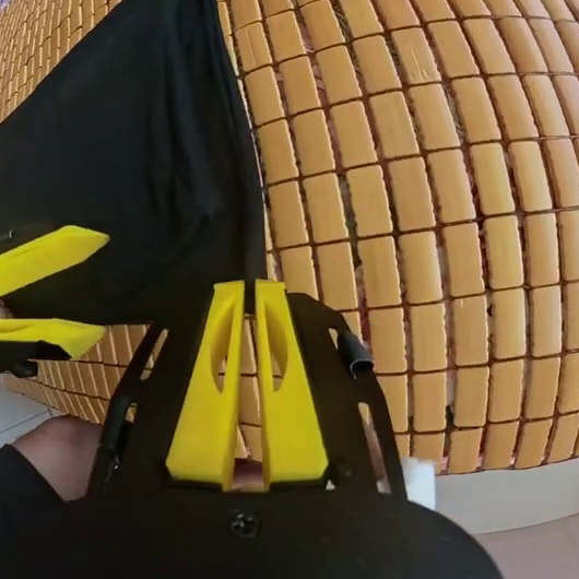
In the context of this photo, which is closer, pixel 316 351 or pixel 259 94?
pixel 316 351

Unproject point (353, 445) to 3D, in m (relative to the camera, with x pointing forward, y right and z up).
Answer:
(0.064, 0.015, -0.035)

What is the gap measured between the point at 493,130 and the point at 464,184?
0.035 meters

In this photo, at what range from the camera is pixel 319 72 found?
0.155 m

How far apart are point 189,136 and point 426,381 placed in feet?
0.689

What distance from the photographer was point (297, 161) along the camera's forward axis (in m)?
0.168

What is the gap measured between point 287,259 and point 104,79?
0.232 meters

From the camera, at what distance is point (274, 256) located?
0.182 metres

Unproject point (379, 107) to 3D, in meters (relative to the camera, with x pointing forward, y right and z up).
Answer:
(0.148, 0.052, 0.098)

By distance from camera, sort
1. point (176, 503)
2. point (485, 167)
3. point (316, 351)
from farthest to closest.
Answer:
point (485, 167)
point (316, 351)
point (176, 503)

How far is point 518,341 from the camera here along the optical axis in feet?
0.472

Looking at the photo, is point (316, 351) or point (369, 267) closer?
point (316, 351)

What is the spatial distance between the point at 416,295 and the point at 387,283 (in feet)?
0.057

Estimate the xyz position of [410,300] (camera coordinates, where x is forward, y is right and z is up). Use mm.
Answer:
(161, 66, -6)

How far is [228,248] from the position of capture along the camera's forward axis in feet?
0.618

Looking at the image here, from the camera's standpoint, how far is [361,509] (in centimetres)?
4.8

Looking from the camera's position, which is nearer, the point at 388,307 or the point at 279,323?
the point at 279,323

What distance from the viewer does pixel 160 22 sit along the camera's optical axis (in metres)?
0.171

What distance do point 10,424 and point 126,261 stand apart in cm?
168.7

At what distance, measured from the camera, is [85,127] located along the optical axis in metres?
0.213

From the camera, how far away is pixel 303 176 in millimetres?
169

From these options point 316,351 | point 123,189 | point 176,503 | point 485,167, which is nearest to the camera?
point 176,503

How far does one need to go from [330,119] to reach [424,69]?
0.062 meters
